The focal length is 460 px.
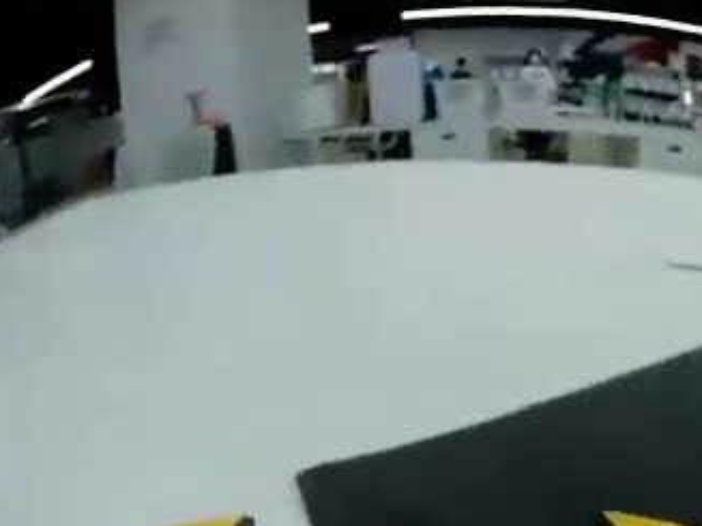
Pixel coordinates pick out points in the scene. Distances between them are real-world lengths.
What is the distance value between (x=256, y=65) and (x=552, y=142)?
1.886 meters

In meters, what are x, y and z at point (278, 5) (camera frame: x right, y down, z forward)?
(-0.580, -1.853, 2.878)

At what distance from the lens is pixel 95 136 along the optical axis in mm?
3464

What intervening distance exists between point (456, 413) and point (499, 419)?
1.04 inches

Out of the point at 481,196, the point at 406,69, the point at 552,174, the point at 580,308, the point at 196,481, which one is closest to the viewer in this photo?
the point at 196,481

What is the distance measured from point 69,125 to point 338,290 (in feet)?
14.202

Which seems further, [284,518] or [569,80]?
[569,80]

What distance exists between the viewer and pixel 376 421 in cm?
24.3

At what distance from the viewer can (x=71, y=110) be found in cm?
352.3

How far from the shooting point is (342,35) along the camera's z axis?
5016 millimetres

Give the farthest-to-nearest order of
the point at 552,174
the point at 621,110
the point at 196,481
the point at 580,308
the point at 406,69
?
the point at 621,110 > the point at 406,69 > the point at 552,174 > the point at 580,308 > the point at 196,481

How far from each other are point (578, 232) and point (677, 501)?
386 millimetres

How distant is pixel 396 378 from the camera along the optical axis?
0.915 feet

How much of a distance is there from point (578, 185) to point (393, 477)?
698 mm

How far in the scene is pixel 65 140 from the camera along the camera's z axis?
3592 mm

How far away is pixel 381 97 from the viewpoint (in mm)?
2345

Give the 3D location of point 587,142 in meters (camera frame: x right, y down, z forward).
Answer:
(1.345, -0.754, 2.365)

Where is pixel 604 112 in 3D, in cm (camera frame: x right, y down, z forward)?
(272.3, -179.2, 435.0)

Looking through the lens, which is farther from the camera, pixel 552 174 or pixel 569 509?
pixel 552 174

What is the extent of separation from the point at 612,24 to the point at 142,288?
5.940 metres

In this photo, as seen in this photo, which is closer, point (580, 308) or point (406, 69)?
point (580, 308)

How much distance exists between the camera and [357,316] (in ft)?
1.197

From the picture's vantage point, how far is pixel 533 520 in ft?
0.520
